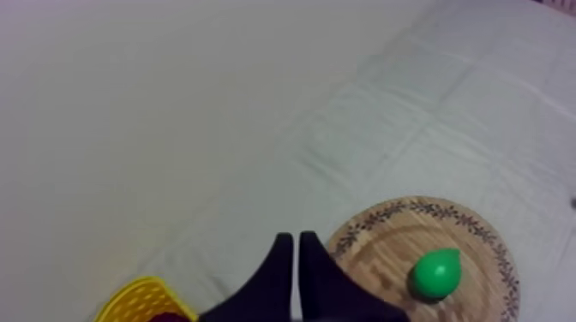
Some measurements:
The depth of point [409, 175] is 23 inches.
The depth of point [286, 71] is 23 inches.
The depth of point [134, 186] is 19 inches.
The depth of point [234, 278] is 22 inches.
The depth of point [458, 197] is 21 inches.
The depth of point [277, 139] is 25 inches.
